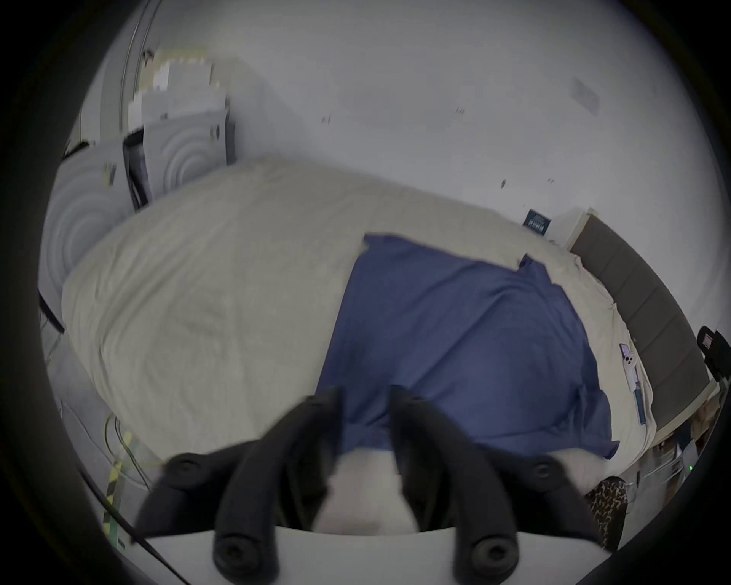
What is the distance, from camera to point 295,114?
865 millimetres

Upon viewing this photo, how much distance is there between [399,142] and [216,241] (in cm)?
95.7

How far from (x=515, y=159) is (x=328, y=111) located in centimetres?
100.0

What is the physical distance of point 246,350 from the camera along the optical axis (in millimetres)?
247

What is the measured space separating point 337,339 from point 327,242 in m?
0.24

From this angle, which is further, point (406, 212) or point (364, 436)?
point (406, 212)

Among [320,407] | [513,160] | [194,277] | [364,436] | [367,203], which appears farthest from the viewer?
[513,160]

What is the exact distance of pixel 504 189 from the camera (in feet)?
3.01

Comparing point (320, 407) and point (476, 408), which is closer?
point (320, 407)

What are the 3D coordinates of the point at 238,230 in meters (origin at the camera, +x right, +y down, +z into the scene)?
(-0.293, -0.145, 0.428)

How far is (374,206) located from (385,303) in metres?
0.42

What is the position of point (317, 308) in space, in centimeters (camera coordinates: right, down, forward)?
(-7.3, 2.3, 31.8)

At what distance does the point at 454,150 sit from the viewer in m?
0.87

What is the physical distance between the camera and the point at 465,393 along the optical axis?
0.26 metres

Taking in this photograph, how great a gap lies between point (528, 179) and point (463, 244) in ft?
2.64

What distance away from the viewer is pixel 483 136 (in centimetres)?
77.6

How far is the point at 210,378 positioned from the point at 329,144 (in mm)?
1175

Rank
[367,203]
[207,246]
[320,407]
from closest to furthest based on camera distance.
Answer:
[320,407], [207,246], [367,203]

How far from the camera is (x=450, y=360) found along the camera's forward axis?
29.0 cm

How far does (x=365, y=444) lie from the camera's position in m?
0.19

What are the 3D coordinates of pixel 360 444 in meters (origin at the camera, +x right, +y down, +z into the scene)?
(-0.006, 0.159, 0.190)

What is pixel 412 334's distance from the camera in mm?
313

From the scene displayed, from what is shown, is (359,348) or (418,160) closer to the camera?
(359,348)
